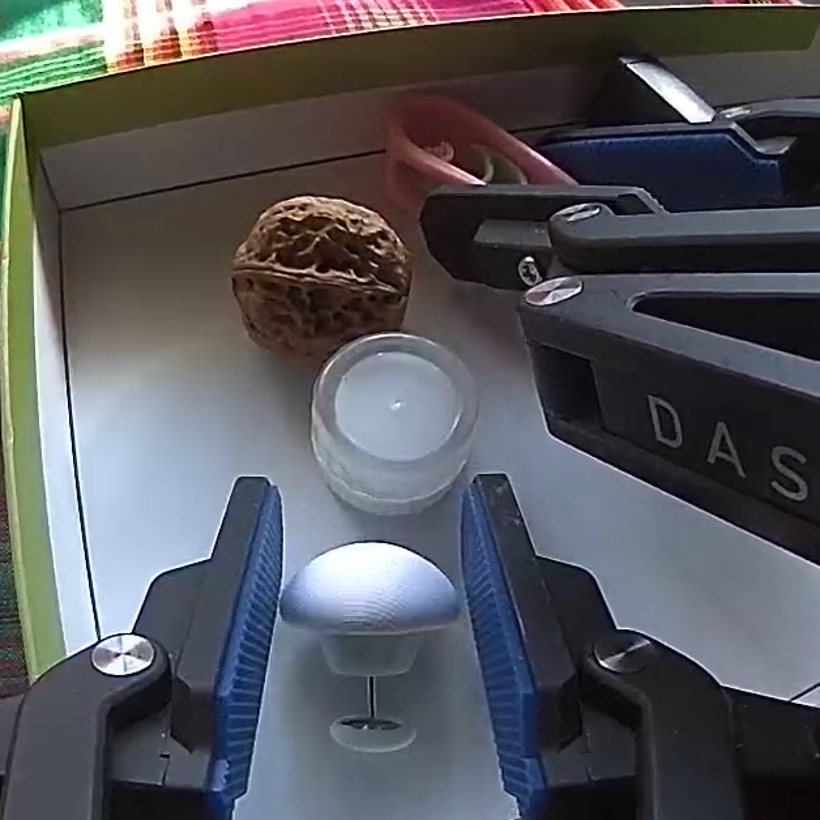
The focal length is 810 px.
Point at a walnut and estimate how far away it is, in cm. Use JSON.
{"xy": [323, 283], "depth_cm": 13.3}
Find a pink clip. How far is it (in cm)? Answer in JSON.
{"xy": [447, 146], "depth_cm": 16.5}
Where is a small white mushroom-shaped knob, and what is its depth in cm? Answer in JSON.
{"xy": [368, 603], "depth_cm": 10.3}
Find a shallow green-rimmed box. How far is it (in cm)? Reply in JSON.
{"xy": [18, 401], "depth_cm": 10.9}
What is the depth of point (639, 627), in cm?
12.4
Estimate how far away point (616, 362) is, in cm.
7.7
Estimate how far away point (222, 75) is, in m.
0.15
